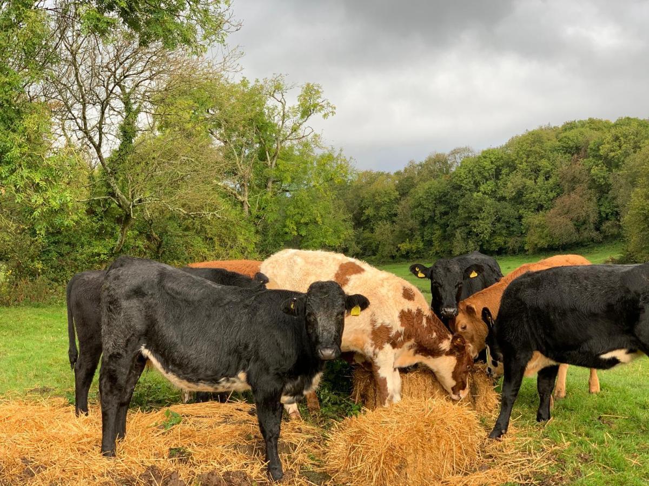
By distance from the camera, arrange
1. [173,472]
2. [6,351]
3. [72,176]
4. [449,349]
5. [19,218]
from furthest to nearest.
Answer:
[19,218] → [72,176] → [6,351] → [449,349] → [173,472]

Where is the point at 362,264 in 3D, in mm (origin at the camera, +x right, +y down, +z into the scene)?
(605, 344, 7910)

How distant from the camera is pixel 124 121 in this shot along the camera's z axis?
22.1 m

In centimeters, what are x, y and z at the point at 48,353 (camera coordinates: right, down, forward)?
(-660, 265, 1177)

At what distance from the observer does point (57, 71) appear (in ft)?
64.0

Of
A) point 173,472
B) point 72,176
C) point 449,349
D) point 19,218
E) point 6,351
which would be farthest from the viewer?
point 19,218

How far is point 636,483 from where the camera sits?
17.0 feet

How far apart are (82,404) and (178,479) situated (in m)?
2.51

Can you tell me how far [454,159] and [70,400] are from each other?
235 feet

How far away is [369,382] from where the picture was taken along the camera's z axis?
23.9 ft

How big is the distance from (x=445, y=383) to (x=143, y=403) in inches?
180

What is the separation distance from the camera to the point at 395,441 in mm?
5211

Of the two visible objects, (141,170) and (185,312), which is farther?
(141,170)

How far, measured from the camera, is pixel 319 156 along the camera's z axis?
4603cm

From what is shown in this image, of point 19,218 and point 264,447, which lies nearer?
point 264,447

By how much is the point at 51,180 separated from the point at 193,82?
9.50 meters

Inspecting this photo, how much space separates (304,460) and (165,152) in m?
19.9

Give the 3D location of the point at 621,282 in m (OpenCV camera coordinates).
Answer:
(3.54, 0.47, 5.86)

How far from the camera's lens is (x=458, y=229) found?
199ft

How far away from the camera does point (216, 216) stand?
1060 inches

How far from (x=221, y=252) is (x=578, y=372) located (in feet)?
73.7

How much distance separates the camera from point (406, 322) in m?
7.17
